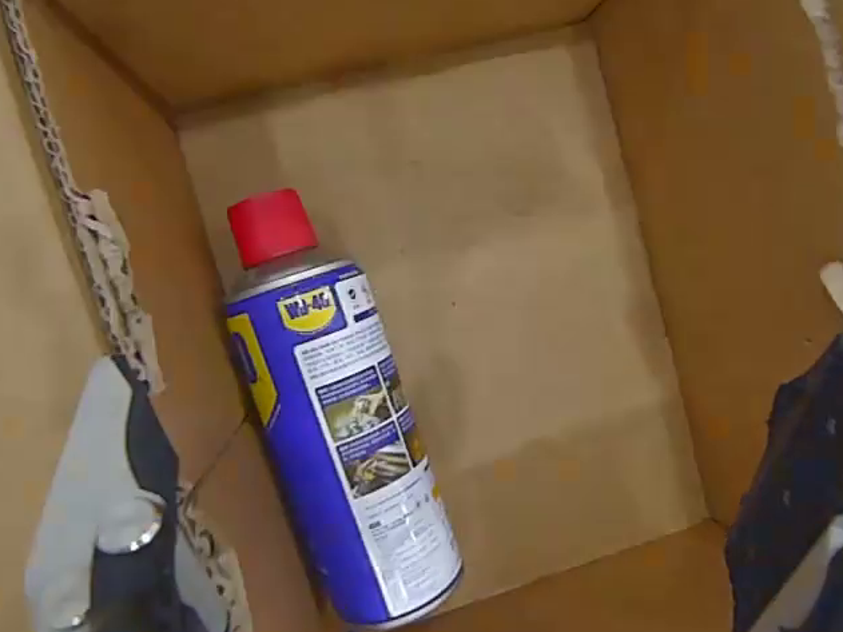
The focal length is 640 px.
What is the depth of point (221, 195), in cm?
30.6
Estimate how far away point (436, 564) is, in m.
0.281
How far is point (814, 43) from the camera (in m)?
0.197
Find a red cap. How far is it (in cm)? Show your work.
Pixel: (274, 229)
Endpoints: (234, 237), (306, 214)
Size in pixels = √((306 − 234)² + (237 − 214)²) = 76 px
Real size ≈ 3.1 cm
Depth = focal length × real size ÷ size in pixels = 640 × 3.1 ÷ 76 = 26.1 cm
